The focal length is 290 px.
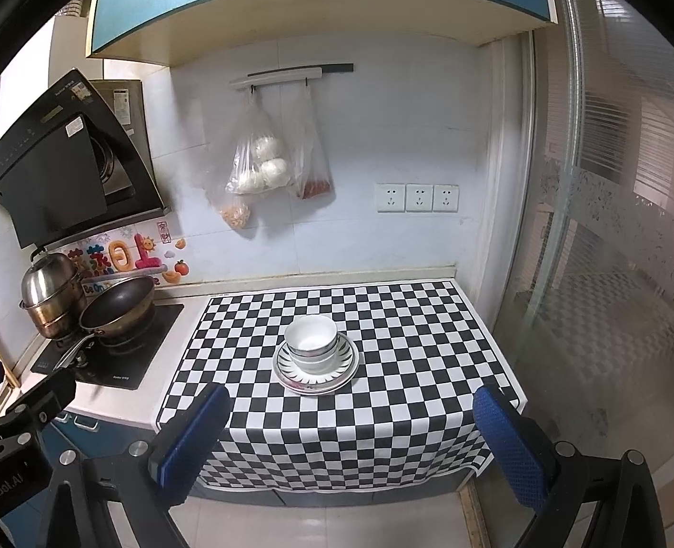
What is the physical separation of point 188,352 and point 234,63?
855 millimetres

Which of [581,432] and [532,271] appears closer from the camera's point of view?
[581,432]

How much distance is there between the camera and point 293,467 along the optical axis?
60.0cm

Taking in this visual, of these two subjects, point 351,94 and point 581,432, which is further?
point 351,94

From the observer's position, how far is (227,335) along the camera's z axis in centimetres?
82.8

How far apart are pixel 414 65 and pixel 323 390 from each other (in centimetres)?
89.6

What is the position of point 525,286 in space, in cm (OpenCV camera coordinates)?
(54.4, 2.5, 72.7)

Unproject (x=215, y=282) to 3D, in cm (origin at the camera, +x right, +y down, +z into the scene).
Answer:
(-45.2, 2.7, 103.1)

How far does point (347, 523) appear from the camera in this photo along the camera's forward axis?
0.87 meters

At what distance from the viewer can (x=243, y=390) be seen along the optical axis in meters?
0.64

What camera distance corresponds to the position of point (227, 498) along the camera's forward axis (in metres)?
0.89

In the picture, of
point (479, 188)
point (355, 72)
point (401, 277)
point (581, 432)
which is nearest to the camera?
point (581, 432)

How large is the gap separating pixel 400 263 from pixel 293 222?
1.277 ft

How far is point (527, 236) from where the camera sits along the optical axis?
2.296ft

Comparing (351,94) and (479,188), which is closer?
(351,94)

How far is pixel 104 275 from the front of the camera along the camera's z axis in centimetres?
100.8

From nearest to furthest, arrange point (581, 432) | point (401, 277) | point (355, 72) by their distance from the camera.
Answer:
point (581, 432)
point (355, 72)
point (401, 277)

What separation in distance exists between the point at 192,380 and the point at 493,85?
1163mm

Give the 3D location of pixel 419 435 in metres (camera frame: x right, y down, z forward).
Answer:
(0.176, 0.343, 0.546)

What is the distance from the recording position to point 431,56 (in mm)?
651

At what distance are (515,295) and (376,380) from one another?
50.9 cm

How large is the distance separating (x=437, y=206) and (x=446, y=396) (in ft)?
1.93

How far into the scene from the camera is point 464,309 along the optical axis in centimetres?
85.7
